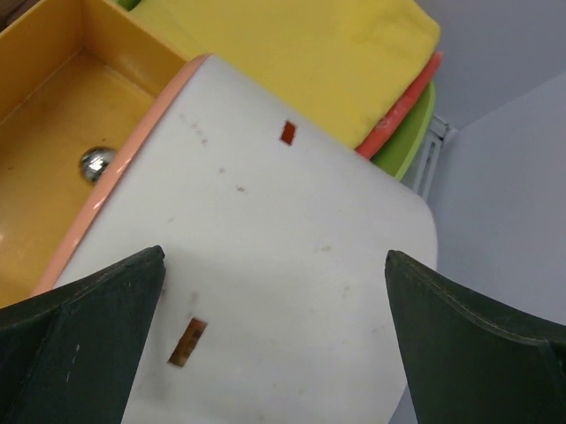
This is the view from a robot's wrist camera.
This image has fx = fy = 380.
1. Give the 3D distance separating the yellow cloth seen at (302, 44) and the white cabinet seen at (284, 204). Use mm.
298 mm.
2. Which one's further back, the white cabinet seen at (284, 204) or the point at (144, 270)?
The white cabinet seen at (284, 204).
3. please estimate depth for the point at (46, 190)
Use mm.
277 mm.
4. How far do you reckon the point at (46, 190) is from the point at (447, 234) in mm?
474 mm.
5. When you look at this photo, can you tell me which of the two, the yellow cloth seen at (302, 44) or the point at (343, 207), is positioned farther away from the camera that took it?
The yellow cloth seen at (302, 44).
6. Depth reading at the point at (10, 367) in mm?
69 mm.
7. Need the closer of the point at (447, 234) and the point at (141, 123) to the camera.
The point at (141, 123).
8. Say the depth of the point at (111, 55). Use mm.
303 mm.
